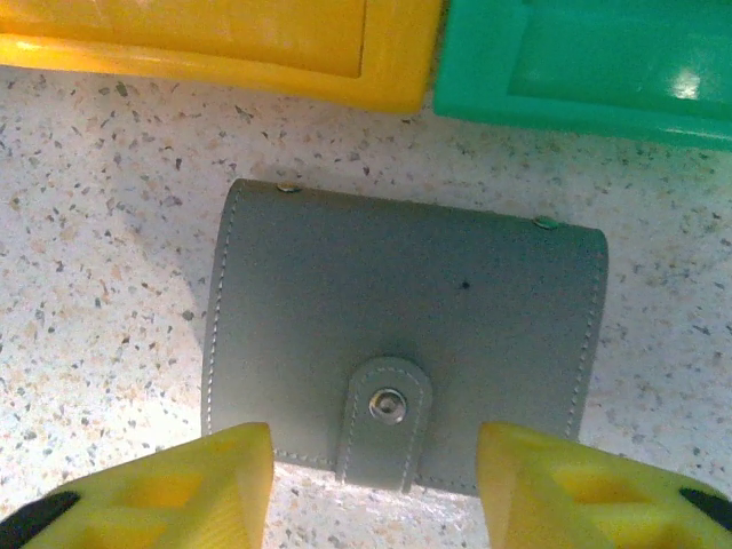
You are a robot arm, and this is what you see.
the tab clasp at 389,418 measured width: 2.2cm.
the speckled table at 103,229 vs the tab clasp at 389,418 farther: The speckled table.
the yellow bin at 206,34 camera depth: 10.0cm.
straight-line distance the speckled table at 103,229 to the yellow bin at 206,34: 7.7cm.
